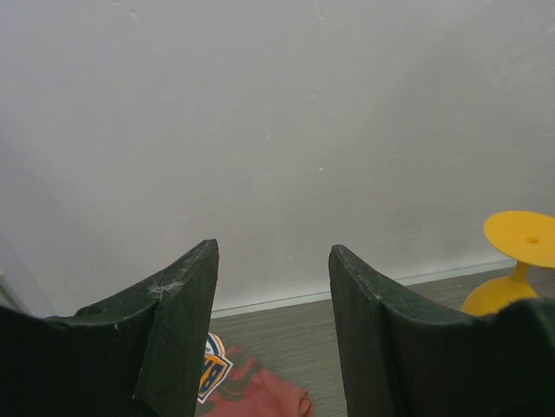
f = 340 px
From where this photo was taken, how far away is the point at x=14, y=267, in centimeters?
I'd estimate 48.0 cm.
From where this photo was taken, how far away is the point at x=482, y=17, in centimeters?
I'd estimate 37.8 cm.
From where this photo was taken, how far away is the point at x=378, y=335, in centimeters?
I'd estimate 7.8 cm.
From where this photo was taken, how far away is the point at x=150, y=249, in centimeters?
I'd estimate 49.5 cm.
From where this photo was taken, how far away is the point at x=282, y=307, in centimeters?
I'd estimate 56.5 cm.
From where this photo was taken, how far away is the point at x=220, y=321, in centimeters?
I'd estimate 55.1 cm.
